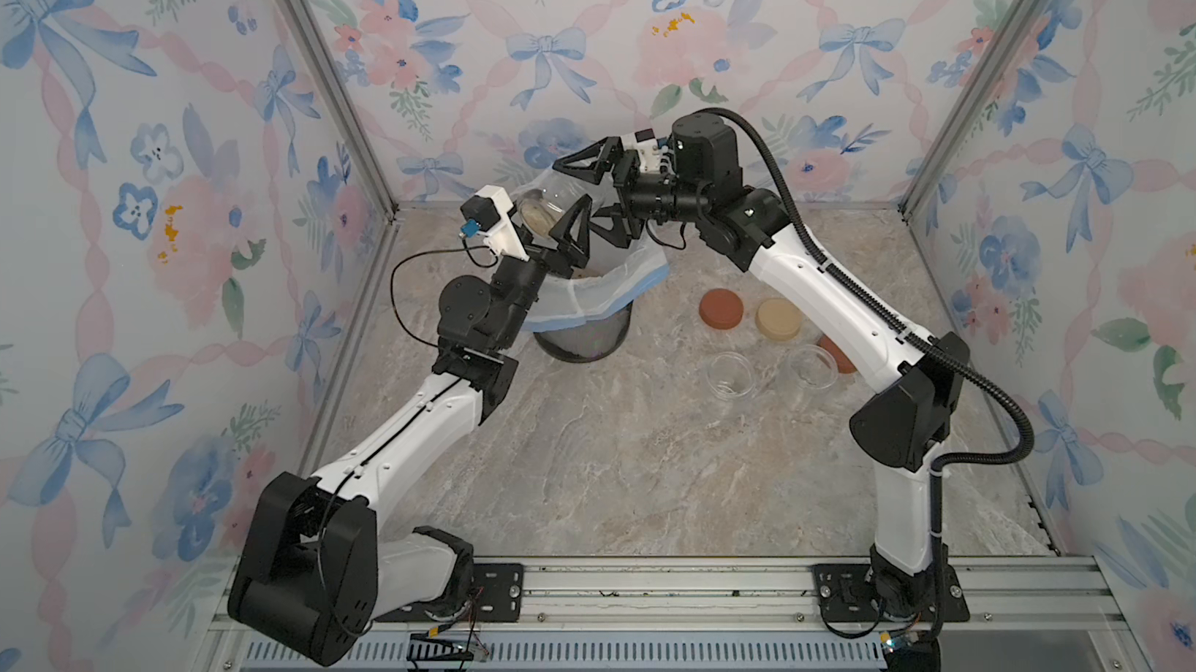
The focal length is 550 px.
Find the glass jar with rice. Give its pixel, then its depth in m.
(726, 374), 0.959 m
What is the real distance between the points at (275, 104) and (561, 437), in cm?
70.9
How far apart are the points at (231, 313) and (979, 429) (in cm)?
117.2
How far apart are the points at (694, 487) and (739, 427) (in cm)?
12.6
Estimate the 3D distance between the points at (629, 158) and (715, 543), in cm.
57.4
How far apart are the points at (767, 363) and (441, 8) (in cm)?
84.0
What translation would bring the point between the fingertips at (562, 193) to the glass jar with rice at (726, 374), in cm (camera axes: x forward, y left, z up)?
26.1, -26.1, -28.4
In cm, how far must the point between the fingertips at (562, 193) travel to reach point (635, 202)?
10.1
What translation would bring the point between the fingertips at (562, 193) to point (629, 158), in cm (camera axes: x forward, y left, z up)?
-4.4, -8.4, 3.7
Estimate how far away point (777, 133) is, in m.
1.129
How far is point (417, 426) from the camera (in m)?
0.518
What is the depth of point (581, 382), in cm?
96.8
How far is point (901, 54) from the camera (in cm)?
99.3
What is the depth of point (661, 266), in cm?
84.5
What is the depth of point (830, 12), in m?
0.937
